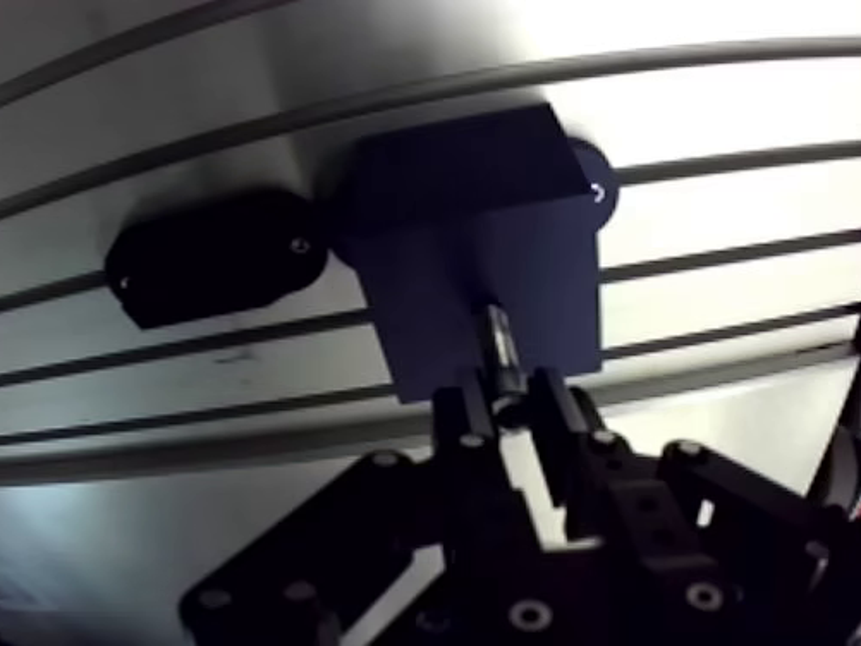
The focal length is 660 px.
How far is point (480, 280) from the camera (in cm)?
20.3
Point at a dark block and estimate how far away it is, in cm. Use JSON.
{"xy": [466, 224], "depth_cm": 19.0}
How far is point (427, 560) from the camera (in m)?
0.439
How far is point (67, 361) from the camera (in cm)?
33.7
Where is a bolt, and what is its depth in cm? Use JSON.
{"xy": [497, 341], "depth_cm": 19.1}
